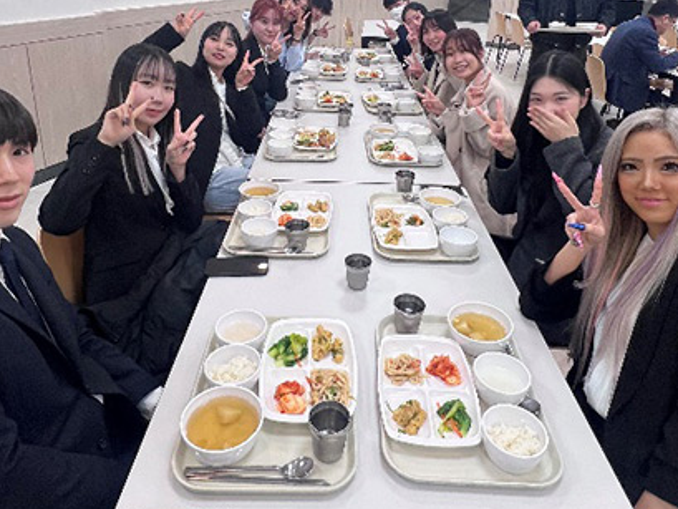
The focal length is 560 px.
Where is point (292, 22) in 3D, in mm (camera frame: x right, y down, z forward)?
(-401, -2011, 4840)

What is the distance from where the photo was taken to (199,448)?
39.1 inches

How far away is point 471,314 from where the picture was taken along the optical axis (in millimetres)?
1439

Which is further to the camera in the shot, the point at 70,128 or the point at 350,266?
the point at 70,128

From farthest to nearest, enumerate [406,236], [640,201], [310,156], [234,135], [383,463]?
1. [234,135]
2. [310,156]
3. [406,236]
4. [640,201]
5. [383,463]

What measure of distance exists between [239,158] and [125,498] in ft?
7.72

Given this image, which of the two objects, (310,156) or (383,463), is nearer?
(383,463)

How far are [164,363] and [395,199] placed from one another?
40.3 inches

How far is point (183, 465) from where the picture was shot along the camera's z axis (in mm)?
1014

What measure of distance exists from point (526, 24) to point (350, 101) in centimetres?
252

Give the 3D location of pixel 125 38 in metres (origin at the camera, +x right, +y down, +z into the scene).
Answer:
(-1.91, -1.92, 4.99)

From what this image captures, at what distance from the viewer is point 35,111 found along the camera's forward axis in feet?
13.7

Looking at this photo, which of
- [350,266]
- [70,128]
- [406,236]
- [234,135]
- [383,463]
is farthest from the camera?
[70,128]

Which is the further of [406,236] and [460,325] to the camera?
[406,236]

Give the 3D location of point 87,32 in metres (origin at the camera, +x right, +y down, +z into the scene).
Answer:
(-2.01, -1.78, 4.47)

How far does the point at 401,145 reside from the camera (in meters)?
2.77

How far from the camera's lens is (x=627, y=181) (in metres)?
1.24

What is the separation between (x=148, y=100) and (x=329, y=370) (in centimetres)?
126

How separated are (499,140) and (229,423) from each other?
154 cm

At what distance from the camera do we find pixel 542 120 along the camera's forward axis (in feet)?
6.27

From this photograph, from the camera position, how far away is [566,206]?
1978mm

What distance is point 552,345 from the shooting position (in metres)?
1.95

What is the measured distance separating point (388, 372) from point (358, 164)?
149 centimetres
